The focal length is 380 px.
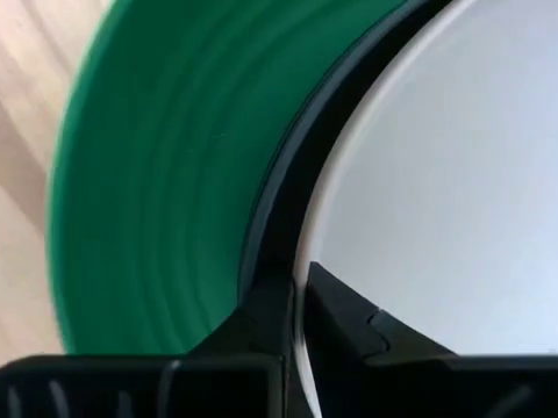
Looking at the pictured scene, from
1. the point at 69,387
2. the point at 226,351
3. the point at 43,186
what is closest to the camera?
the point at 69,387

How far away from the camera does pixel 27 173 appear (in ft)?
0.480

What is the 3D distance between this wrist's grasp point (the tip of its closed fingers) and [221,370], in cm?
7.6

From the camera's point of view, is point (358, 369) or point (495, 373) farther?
point (358, 369)

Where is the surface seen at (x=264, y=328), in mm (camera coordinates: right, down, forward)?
(-3, 21, 66)

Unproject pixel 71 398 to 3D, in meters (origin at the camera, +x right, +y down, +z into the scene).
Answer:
(-0.020, 0.018, 0.035)

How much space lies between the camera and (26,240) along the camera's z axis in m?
0.152

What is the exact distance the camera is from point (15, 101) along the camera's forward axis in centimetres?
14.0

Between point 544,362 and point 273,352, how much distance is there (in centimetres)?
3.5

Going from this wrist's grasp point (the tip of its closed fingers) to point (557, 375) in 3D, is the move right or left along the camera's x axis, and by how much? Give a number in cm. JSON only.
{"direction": "right", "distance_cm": 2.0}

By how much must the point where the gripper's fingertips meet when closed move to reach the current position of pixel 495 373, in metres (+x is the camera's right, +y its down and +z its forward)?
(0.013, -0.004, -0.073)

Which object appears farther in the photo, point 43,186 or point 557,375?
point 43,186

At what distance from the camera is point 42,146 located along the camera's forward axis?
0.477 ft

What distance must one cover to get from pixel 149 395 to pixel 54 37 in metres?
0.150

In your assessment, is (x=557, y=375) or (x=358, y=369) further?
(x=358, y=369)

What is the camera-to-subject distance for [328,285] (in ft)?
0.292

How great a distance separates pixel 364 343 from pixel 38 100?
14.7 centimetres

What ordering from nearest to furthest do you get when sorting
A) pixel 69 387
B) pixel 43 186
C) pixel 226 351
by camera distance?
pixel 69 387, pixel 226 351, pixel 43 186

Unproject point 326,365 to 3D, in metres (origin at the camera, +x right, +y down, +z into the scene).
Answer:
(0.010, 0.035, 0.083)

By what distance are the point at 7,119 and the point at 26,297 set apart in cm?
7.5

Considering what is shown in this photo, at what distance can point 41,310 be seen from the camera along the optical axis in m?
0.161

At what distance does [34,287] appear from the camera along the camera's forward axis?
15.8cm

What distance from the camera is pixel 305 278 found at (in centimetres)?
10.3

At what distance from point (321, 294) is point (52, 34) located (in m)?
0.137

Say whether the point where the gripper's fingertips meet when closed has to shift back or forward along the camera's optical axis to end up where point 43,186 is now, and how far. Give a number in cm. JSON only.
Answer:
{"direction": "forward", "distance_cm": 4.0}

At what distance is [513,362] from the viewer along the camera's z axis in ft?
0.119
